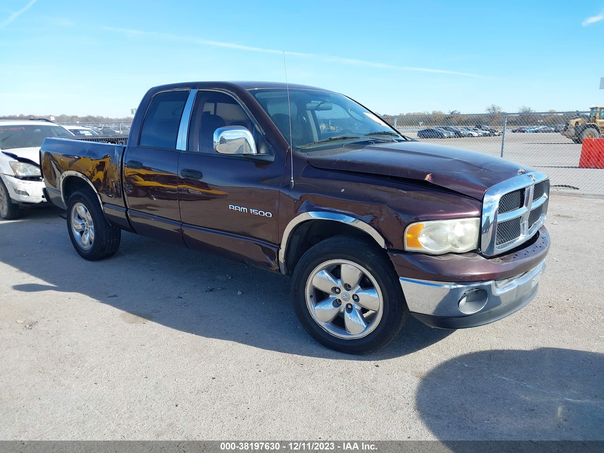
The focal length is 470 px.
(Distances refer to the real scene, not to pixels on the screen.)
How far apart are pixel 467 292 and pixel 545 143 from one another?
24541mm

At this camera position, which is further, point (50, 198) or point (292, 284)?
point (50, 198)

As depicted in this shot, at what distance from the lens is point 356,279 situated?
324cm

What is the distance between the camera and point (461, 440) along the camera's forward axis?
250cm

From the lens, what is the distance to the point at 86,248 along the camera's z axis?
5629 millimetres

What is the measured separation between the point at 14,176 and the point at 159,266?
4.04m

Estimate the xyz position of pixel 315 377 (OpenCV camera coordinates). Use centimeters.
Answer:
(9, 100, 312)

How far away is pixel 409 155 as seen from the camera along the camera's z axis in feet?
11.3

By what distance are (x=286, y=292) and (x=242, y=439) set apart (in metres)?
2.17

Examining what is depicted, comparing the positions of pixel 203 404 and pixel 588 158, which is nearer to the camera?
pixel 203 404

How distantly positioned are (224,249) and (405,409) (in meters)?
2.02

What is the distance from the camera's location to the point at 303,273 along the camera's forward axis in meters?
3.44

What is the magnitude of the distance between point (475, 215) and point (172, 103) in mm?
3043

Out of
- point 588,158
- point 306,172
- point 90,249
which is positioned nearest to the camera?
point 306,172

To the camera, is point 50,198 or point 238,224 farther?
point 50,198

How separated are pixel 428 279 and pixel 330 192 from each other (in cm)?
88

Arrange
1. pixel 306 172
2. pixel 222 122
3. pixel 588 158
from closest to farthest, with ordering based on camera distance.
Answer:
1. pixel 306 172
2. pixel 222 122
3. pixel 588 158

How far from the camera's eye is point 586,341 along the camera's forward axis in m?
3.54

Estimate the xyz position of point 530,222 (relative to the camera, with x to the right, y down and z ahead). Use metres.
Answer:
(1.68, -0.03, 3.45)

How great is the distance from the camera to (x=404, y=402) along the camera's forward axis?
2.85 m

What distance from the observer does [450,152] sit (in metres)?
3.67

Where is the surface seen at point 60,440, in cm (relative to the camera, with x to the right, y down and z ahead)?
(-131, 116, 256)

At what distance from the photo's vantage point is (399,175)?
10.1 ft
